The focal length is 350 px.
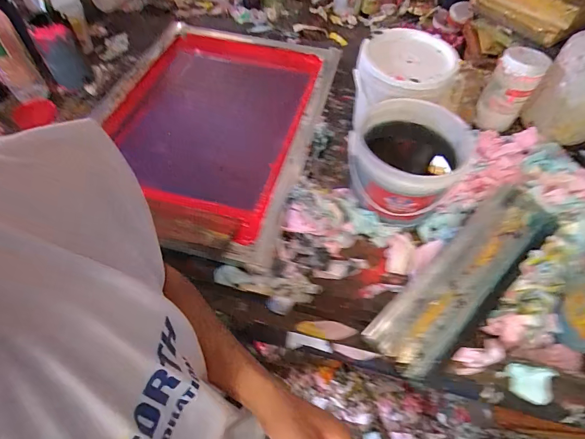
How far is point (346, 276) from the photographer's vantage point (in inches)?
26.06

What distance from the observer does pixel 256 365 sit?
1.390 feet

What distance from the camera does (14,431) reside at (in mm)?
175

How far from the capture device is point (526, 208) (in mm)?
635

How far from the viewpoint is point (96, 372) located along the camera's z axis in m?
0.223

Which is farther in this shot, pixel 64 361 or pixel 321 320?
pixel 321 320

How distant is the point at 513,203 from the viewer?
642 millimetres

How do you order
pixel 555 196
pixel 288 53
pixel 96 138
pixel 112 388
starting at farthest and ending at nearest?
pixel 288 53
pixel 555 196
pixel 96 138
pixel 112 388

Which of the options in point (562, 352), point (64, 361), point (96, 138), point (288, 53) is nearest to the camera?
point (64, 361)

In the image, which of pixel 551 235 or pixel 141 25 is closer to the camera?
pixel 551 235

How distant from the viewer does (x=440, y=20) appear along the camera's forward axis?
1.120 metres

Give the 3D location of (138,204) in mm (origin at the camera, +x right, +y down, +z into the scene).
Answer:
(-125, -12, 287)

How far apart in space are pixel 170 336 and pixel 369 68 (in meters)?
0.649

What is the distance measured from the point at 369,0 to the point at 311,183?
816 millimetres

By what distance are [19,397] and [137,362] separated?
8.1 centimetres

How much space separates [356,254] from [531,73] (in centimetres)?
54.5

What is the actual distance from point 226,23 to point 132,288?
111.5 centimetres

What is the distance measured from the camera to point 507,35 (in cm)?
84.4

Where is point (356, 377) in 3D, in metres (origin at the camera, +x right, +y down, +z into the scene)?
(0.248, 0.612, 1.373)

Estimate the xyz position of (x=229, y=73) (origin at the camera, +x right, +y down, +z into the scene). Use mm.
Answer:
(-184, -425, 1027)

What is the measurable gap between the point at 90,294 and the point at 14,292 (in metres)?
0.044

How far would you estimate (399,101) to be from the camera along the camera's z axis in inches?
26.53

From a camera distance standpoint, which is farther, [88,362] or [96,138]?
[96,138]
